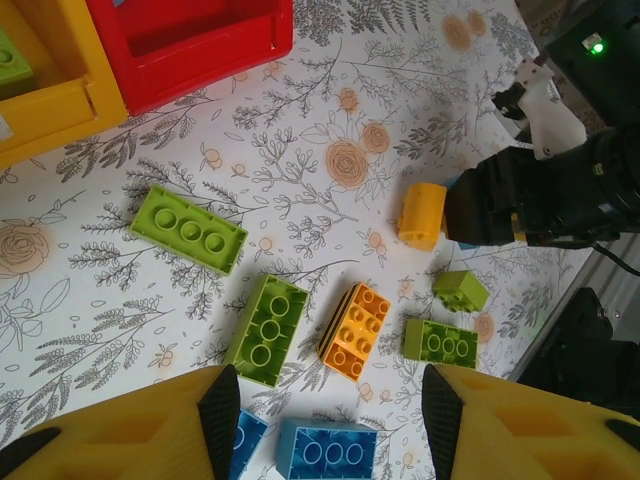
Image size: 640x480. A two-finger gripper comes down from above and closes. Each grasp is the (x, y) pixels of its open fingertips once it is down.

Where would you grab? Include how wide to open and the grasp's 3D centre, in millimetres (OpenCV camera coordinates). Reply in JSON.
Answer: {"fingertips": [[169, 274], [207, 196]], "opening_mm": 55, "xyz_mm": [-84, -4, 244]}

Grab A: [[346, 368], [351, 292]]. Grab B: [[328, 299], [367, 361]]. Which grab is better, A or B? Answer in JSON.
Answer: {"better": "B", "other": "too_narrow"}

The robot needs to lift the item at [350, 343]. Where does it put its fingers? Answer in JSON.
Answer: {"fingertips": [[320, 311], [375, 347]]}

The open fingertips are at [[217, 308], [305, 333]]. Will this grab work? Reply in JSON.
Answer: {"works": true}

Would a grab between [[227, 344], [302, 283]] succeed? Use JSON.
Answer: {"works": false, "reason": "finger_hits_object"}

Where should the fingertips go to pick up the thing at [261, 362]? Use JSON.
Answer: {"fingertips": [[223, 313], [296, 342]]}

